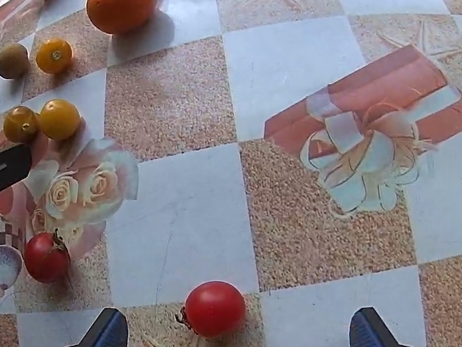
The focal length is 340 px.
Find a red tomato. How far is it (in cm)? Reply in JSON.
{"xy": [213, 309], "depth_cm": 11.8}
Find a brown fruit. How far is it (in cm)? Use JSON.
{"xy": [13, 64], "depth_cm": 16.3}
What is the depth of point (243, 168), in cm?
14.2
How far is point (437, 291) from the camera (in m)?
0.121
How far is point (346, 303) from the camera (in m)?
0.127
